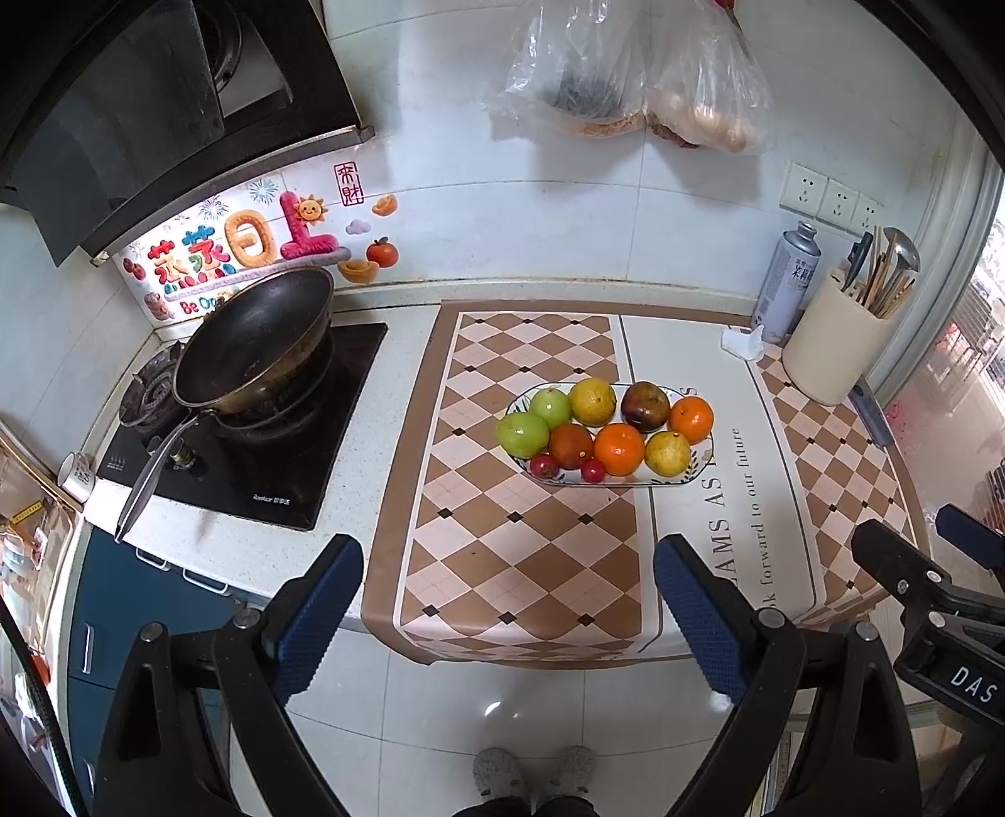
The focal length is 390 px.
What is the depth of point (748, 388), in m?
0.545
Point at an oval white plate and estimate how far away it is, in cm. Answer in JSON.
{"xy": [635, 482], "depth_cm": 43.1}
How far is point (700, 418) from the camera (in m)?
0.441
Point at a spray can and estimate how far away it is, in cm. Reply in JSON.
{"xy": [786, 283], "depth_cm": 50.9}
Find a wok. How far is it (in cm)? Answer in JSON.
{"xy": [255, 340], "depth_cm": 57.1}
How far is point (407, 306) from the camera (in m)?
0.709
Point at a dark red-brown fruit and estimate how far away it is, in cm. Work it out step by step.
Position in the image: (646, 406)
Opposite edges: (624, 392), (667, 421)
Size in pixels = √((667 − 624)² + (421 − 392)²) = 52 px
Actual size ≈ 6.6 cm
Distance from the camera = focal length × actual size ÷ size in pixels = 390 × 6.6 ÷ 52 = 49.5 cm
